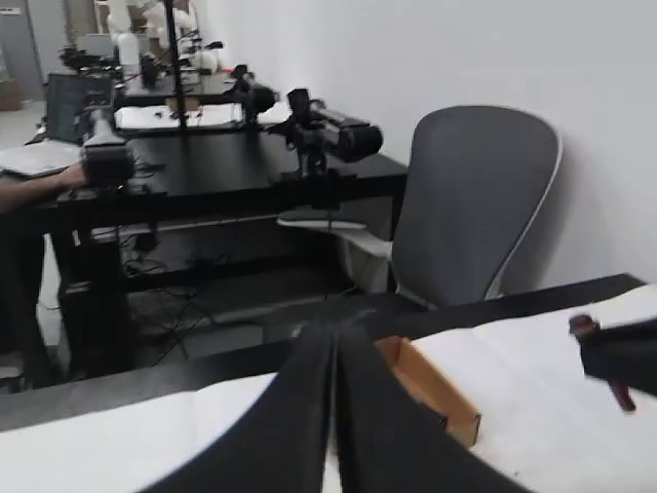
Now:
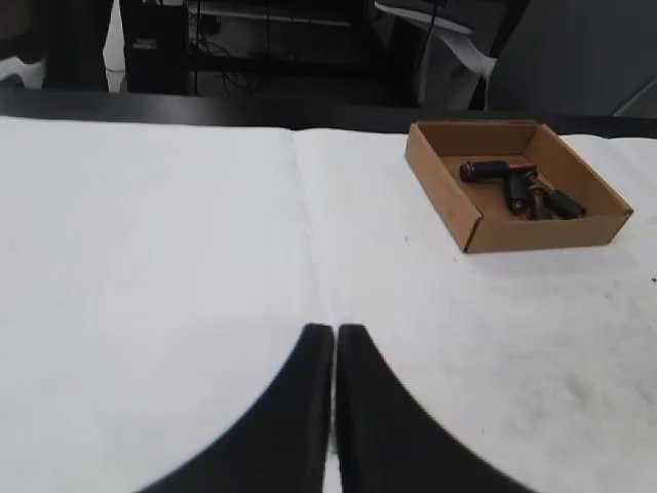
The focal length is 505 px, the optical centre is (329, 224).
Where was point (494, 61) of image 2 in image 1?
[391, 244]
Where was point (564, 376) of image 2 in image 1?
out of view
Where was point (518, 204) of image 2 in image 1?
hidden
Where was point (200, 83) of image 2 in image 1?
[138, 302]
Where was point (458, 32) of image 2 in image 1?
[354, 228]
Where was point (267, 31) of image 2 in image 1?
[200, 238]
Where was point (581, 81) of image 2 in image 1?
[460, 258]
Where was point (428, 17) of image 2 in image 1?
[325, 223]
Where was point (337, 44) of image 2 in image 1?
[266, 237]
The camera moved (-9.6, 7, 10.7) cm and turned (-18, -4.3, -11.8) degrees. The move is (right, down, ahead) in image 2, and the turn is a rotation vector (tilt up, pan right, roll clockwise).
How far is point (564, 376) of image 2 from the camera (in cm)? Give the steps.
Same point in image 1: out of view, so can't triangulate
Estimated depth ≈ 34.3 cm
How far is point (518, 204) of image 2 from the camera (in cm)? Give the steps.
Same point in image 1: hidden, so can't triangulate
Estimated depth ≈ 46.8 cm
